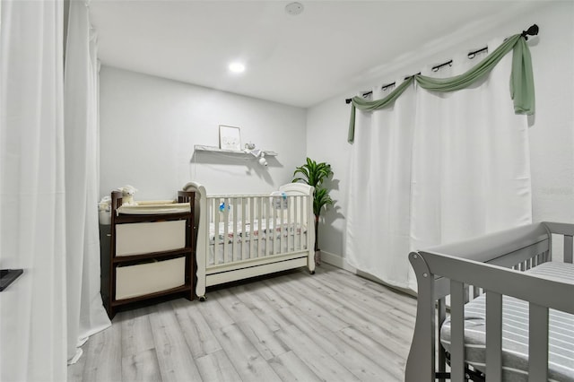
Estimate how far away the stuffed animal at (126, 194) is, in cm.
231.6
